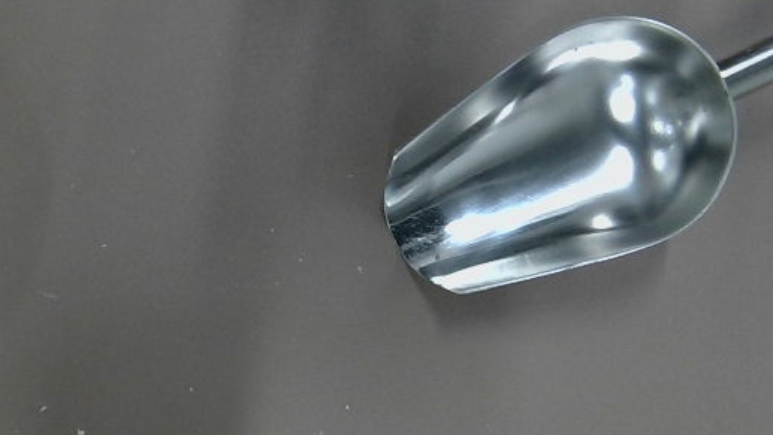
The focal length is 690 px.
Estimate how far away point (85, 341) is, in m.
0.30
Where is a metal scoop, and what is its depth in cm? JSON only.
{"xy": [565, 156], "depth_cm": 29.4}
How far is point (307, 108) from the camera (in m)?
0.31
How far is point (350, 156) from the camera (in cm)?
31.5
